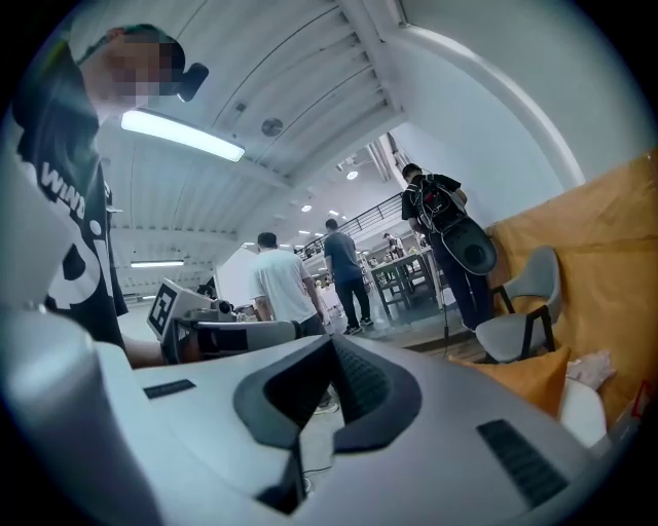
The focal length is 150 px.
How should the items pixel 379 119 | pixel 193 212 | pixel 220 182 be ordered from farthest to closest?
pixel 193 212 → pixel 220 182 → pixel 379 119

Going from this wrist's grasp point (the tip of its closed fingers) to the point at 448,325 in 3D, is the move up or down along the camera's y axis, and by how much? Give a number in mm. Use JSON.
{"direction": "down", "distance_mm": 660}

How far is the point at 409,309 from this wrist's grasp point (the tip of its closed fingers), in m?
2.41

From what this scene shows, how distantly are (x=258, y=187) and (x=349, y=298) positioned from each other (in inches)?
89.01

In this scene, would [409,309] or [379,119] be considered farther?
[409,309]

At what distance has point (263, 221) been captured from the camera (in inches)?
108.50

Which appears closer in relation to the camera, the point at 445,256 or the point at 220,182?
the point at 445,256

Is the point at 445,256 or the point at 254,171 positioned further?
the point at 254,171

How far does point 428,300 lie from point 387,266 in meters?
0.83

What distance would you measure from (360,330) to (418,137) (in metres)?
2.79

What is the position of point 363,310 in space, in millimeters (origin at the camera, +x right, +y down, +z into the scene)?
(507, 822, 2291)

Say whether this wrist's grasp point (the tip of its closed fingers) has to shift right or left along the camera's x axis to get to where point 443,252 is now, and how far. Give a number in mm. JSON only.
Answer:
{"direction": "right", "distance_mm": 936}

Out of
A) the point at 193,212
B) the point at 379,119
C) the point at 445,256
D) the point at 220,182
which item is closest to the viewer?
the point at 445,256

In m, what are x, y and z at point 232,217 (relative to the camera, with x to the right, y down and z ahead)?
(-1.919, -0.794, 2.703)

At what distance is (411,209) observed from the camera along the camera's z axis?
123.0 centimetres

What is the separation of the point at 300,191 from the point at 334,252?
45.51 inches

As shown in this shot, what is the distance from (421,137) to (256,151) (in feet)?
6.88

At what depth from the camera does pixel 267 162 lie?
189.4 centimetres

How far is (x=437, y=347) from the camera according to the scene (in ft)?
3.95

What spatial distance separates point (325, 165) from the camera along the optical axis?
6.689 feet

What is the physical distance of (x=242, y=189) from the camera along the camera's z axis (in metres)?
2.14

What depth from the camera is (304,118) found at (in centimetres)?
144.7

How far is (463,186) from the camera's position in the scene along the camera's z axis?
120.1 cm

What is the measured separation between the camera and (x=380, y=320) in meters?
2.20

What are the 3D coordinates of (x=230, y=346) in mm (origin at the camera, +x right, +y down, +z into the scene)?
(-98, 88, 125)

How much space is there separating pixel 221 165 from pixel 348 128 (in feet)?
5.77

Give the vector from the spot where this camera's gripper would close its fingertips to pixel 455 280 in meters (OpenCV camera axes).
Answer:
(1.068, 0.145, 0.989)
